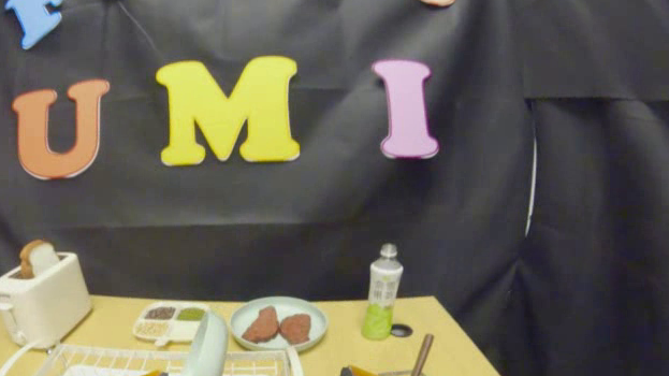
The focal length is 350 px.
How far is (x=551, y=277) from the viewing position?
814 mm

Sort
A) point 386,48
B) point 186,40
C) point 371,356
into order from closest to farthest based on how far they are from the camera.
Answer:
1. point 371,356
2. point 186,40
3. point 386,48

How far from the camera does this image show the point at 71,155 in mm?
692

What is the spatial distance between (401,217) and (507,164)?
1.284 ft

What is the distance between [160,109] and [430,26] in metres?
0.775

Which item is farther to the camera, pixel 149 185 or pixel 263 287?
pixel 263 287

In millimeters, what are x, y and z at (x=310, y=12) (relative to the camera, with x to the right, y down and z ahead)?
(-30, -533, 797)

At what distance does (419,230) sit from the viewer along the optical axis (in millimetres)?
917

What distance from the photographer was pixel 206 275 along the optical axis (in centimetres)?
81.4

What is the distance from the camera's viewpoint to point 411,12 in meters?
0.851

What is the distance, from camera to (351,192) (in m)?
0.870

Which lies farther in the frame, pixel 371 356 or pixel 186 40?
pixel 186 40

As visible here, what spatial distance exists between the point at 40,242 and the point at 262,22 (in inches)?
30.85

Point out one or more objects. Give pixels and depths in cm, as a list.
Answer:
- small divided tray (171,321): 59.4 cm
- bottle (383,292): 60.3 cm
- pale toaster (42,300): 42.5 cm

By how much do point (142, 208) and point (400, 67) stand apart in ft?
2.565

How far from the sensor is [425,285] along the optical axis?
3.084 ft

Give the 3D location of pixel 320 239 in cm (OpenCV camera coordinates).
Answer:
(-3.4, 14.7, 86.7)

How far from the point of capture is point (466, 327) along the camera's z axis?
0.983m
